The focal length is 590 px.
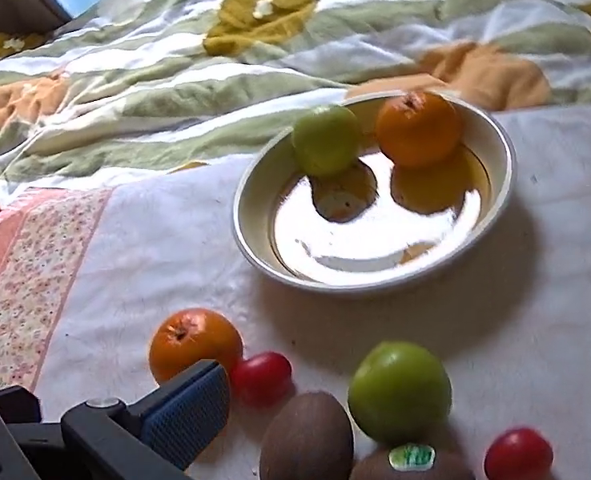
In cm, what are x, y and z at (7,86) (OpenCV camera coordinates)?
(-68.1, -33.9, 123.9)

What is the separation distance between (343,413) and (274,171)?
0.220 m

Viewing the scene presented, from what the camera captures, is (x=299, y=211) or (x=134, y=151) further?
(x=134, y=151)

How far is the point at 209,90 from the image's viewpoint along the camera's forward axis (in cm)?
98.1

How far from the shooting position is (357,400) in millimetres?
290

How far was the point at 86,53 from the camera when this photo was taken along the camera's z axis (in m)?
1.311

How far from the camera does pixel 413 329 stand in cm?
34.8

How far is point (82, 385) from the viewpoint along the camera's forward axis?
1.323ft

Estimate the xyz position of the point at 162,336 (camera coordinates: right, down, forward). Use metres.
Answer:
(-0.082, 0.057, 0.352)

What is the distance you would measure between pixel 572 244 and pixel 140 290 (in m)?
0.315

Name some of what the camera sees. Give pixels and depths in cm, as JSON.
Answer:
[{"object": "sticker", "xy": [412, 457], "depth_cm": 25.5}]

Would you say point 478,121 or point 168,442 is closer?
point 168,442

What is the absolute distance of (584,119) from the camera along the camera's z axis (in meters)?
0.417

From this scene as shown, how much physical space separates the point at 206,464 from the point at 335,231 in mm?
182

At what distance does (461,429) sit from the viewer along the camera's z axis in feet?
0.967

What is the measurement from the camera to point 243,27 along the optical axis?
108.9cm

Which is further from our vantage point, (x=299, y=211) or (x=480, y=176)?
(x=299, y=211)

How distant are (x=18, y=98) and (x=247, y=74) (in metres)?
0.586
